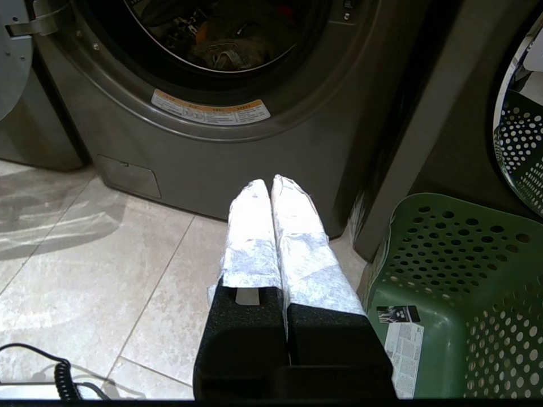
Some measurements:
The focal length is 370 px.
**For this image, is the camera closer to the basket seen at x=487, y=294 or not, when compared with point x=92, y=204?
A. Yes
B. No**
A. Yes

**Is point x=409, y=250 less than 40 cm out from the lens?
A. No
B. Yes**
A. No

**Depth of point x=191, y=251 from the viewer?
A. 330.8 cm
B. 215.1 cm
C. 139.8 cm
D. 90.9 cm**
D. 90.9 cm

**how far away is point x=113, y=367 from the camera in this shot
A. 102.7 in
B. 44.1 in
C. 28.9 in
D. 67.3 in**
C. 28.9 in

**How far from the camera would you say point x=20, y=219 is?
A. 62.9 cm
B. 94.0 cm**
B. 94.0 cm

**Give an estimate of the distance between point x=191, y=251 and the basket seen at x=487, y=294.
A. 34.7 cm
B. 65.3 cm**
B. 65.3 cm

